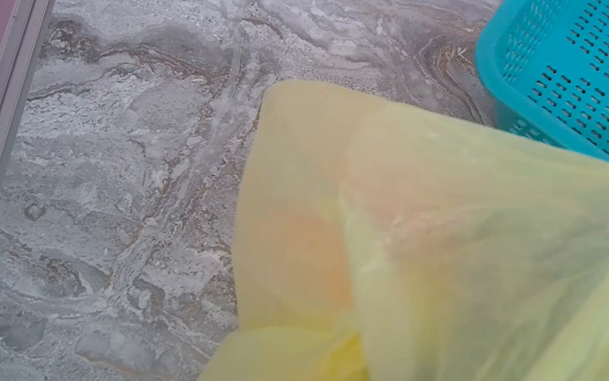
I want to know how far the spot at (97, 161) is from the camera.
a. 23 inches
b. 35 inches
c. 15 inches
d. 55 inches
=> c.
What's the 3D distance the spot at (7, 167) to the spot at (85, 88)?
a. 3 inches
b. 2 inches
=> a.
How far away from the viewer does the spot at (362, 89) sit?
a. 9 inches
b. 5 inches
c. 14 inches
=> c.
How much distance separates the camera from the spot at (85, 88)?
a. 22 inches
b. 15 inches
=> b.
